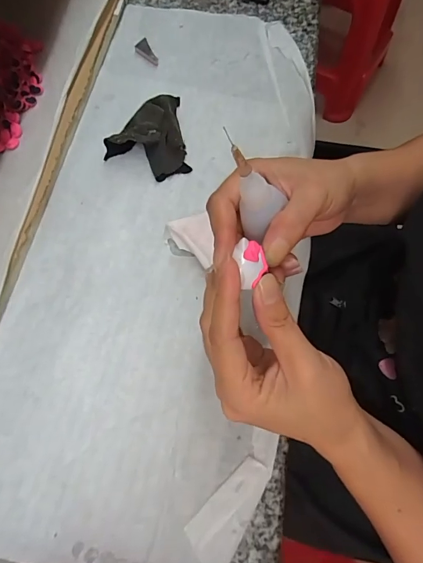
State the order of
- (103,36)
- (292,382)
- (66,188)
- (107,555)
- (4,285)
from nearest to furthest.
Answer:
(292,382)
(107,555)
(4,285)
(66,188)
(103,36)

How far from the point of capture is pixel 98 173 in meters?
0.35

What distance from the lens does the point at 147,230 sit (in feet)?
1.07

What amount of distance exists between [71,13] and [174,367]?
1.223ft

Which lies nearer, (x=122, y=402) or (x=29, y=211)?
(x=122, y=402)

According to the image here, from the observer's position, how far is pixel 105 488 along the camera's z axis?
10.60 inches

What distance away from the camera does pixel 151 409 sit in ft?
0.93

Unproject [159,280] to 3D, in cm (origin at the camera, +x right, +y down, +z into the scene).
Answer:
(-4.2, -0.2, 31.3)

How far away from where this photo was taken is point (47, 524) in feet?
0.87

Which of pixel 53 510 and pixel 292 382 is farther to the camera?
pixel 53 510

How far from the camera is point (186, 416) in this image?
0.28 m

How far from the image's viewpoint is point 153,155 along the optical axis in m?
0.34

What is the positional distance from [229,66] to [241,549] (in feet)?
1.38

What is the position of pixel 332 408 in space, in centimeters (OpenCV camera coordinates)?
(6.3, 6.5, 20.4)

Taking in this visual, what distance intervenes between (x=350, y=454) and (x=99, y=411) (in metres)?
0.17

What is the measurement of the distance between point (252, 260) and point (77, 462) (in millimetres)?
189

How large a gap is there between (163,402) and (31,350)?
106mm

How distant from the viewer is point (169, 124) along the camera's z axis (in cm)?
34.1

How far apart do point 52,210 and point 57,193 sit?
0.02 meters

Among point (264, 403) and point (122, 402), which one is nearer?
point (264, 403)

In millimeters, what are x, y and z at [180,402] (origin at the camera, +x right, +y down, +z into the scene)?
(-22, 84, 283)

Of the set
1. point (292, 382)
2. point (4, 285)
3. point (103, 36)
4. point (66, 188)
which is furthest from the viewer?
point (103, 36)

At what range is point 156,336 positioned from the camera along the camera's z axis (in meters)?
0.30
